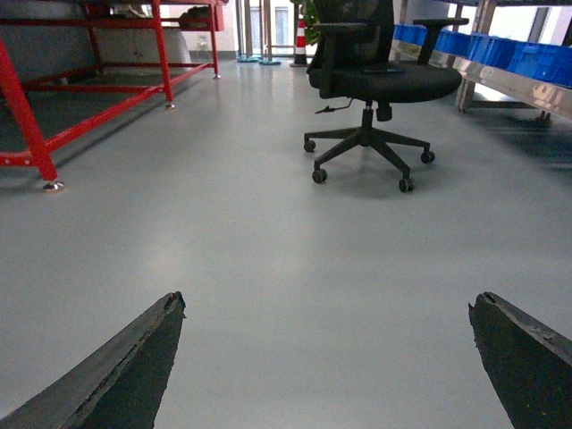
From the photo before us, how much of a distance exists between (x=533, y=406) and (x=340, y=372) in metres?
0.730

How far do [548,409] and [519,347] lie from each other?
0.042 ft

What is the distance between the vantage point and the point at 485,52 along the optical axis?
2.065 meters

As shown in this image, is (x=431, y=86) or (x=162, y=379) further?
(x=431, y=86)

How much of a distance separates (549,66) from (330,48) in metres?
1.026

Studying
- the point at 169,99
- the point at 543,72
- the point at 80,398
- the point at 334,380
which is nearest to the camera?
the point at 80,398

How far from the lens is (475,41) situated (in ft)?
7.153

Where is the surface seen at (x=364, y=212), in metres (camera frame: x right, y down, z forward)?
(0.268, -0.035, 1.333)

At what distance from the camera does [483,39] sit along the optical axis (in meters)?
2.098

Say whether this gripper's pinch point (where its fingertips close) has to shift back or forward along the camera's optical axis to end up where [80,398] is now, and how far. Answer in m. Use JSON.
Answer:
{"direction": "back", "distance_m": 0.039}

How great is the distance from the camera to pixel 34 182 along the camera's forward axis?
1.531 meters

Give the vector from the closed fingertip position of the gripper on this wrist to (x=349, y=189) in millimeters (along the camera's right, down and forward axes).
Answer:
(234, -160, 1408)

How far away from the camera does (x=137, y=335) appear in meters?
0.079

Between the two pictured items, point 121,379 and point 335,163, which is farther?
point 335,163

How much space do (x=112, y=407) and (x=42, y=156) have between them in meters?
1.649

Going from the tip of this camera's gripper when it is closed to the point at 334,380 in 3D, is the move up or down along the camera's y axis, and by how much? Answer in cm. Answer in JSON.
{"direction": "down", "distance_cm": 30.5}

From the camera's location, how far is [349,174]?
163.2 centimetres

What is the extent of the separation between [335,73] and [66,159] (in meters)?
1.367

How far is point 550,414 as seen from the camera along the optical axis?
74 mm

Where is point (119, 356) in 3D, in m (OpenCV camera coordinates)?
(-0.035, 0.027, 0.072)

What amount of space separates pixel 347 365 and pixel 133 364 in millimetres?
762

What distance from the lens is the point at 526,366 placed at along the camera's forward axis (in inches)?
3.13

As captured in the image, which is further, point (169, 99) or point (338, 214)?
point (169, 99)

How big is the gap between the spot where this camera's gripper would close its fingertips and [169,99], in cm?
284.9

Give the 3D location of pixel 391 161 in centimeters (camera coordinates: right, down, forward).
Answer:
(42.7, -25.8, 152.9)

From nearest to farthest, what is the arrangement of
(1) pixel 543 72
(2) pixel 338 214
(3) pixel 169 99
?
(2) pixel 338 214 < (1) pixel 543 72 < (3) pixel 169 99

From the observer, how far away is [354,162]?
1.765 metres
